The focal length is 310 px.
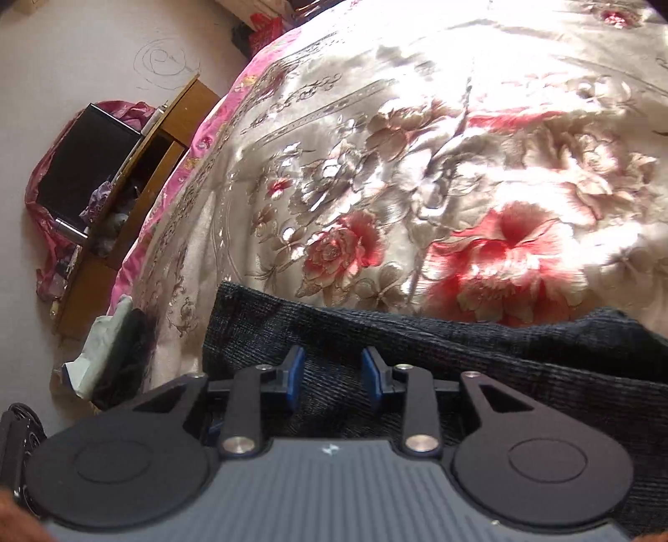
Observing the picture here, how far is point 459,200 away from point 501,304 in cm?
8.8

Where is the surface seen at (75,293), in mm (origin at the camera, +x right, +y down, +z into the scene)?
(-1050, 54, 974)

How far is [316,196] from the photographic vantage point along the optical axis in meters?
0.31

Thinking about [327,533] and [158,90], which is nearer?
[327,533]

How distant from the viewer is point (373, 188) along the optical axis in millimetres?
271

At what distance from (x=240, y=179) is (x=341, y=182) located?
205mm

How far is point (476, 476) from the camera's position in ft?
0.15

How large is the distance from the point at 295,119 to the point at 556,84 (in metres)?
0.37

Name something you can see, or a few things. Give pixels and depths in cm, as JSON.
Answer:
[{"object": "wooden side table", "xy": [138, 200], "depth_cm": 112.0}, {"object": "pants", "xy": [459, 355], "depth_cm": 12.5}]

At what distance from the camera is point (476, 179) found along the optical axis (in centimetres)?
20.9

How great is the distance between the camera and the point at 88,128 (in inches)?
45.49

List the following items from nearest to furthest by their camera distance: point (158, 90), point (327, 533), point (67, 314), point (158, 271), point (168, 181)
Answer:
point (327, 533)
point (158, 271)
point (168, 181)
point (67, 314)
point (158, 90)

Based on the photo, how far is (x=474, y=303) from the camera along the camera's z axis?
0.17 metres

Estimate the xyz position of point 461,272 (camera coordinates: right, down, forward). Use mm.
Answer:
(85, -5, 188)

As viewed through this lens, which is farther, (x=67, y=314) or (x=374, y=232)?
(x=67, y=314)

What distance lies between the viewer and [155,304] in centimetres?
51.3

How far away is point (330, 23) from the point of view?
697mm
